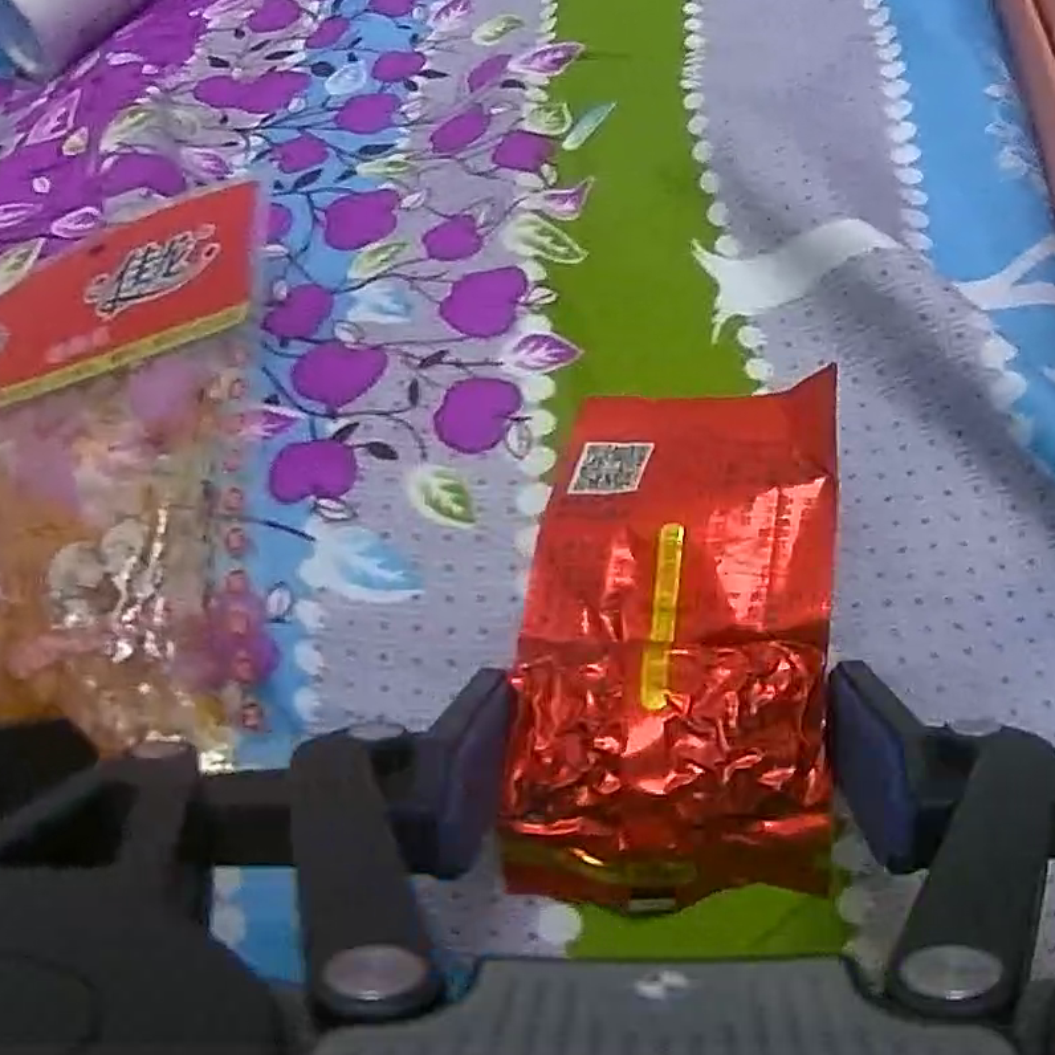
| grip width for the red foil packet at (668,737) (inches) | 2 |
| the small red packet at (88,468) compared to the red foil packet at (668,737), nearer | red foil packet |
